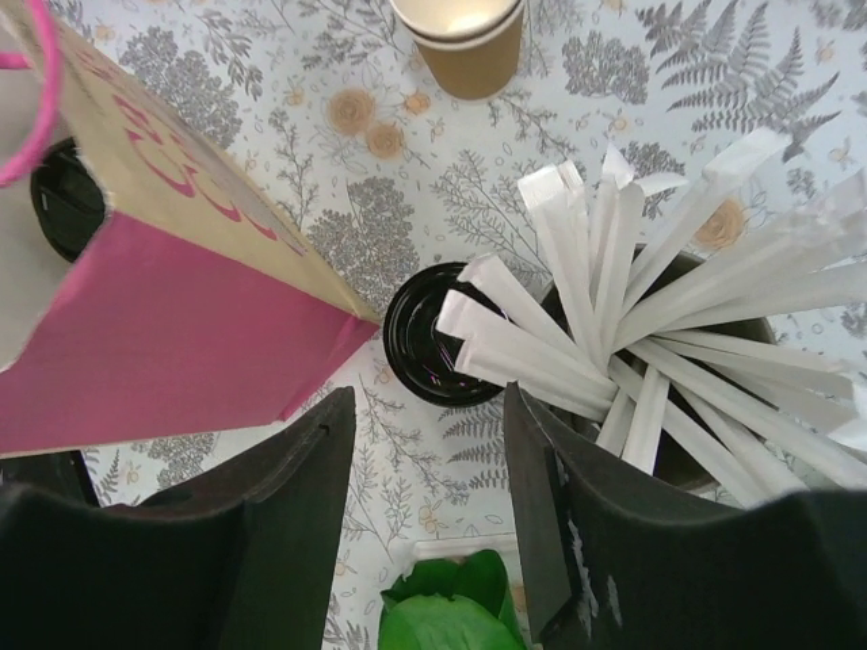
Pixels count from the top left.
Operator: with the long white stick at (814, 450) as reference, is the bag at (197, 317) up or down in the image
Robot: up
Operator: How should the gripper move laterally to back off from the bag at (197, 317): to the right or to the left?
Robot: right
Operator: Left or right: which way does the long white stick at (814, 450) travel to reach the bag at (197, 317) in this shot?
Robot: left
